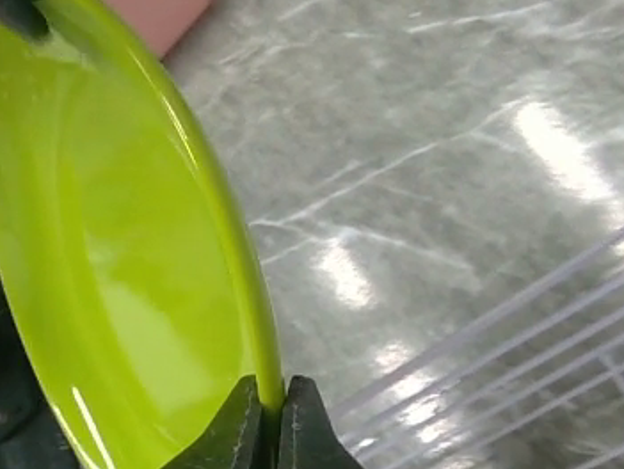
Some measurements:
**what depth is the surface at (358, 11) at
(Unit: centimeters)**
46.5 centimeters

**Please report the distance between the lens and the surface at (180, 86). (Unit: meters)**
0.538 meters

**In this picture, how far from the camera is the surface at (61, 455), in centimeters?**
50.7 centimeters

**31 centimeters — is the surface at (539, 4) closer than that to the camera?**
No

